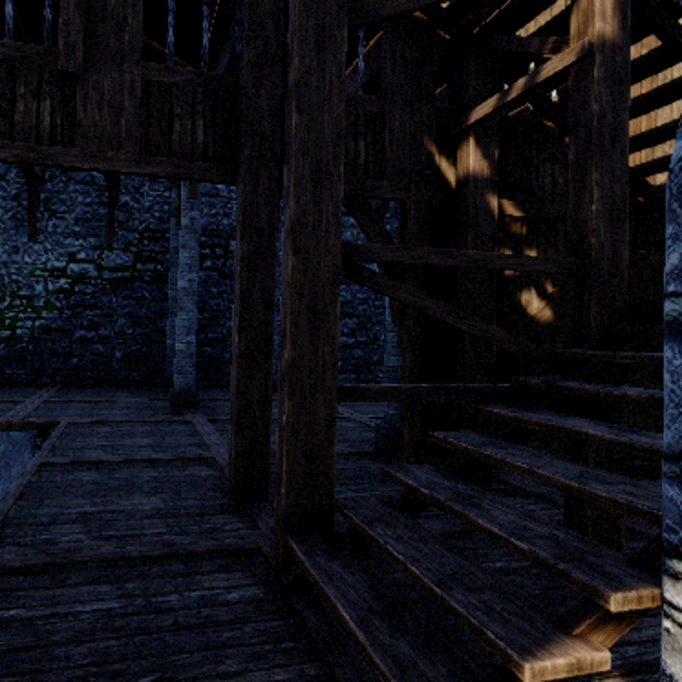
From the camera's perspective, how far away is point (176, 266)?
14.3 meters

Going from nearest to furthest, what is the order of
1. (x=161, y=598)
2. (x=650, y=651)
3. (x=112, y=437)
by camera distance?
(x=650, y=651), (x=161, y=598), (x=112, y=437)

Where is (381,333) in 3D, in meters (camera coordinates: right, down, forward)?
(1.20, -0.27, 18.48)

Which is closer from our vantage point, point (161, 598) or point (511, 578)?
point (161, 598)

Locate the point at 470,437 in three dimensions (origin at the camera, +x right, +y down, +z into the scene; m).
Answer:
(0.83, 0.62, 3.88)

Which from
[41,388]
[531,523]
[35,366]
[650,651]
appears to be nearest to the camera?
[531,523]

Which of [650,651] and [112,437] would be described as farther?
[112,437]

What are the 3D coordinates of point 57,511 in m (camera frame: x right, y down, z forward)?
(-2.43, 1.44, 4.92)

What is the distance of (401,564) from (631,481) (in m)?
1.14

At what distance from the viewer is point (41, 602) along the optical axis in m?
3.32

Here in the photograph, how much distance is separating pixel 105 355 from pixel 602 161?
1443 centimetres

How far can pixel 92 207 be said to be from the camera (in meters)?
15.9

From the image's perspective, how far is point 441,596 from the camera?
2.52 metres

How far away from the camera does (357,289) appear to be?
18559 millimetres

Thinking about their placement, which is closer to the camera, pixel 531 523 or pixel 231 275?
pixel 531 523

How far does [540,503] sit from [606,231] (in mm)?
2737

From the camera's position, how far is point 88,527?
4560 mm

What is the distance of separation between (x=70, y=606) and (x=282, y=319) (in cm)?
206

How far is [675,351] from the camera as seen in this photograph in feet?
6.76

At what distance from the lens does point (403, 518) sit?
3494 mm

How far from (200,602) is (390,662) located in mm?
1535

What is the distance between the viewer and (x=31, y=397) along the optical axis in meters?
12.2

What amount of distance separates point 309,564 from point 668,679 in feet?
5.54
